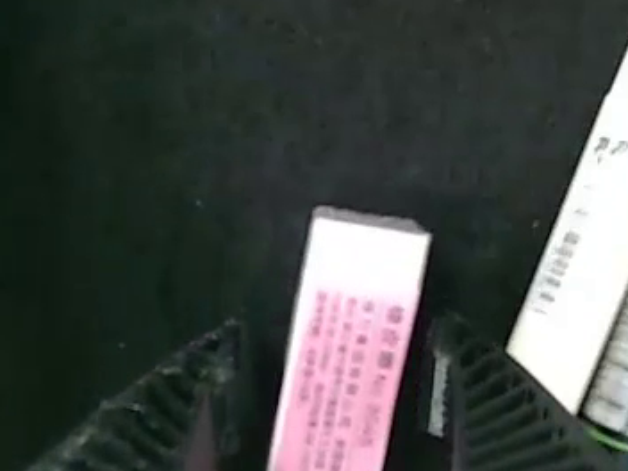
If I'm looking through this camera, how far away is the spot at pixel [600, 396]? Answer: 12.1 cm
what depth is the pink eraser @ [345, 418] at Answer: 11.4 cm
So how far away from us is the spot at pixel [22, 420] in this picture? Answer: 13.4 cm
